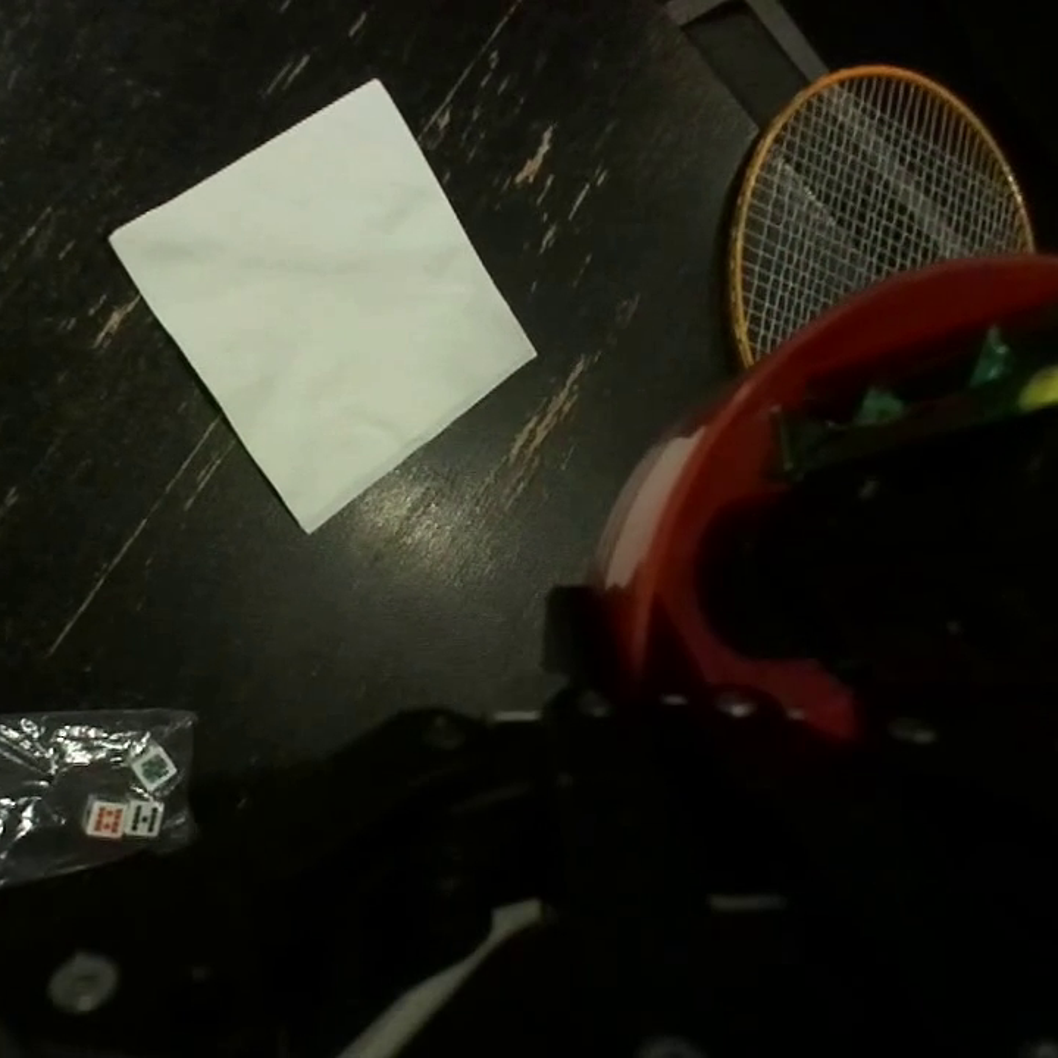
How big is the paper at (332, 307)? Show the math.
True span ≈ 16.4 cm
Edges: (243, 158), (417, 448)
Span in the image = √((417 − 243)² + (448 − 158)²) = 338 px
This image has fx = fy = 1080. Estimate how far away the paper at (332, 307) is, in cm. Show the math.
Depth = focal length × true span ÷ span in the image = 1080 × 16.4 ÷ 338 = 52.4 cm
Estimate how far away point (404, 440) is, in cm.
55.7
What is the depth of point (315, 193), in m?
0.53
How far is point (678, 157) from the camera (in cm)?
62.3
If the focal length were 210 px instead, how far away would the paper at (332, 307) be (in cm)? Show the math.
Depth = focal length × true span ÷ span in the image = 210 × 16.4 ÷ 338 = 10.2 cm
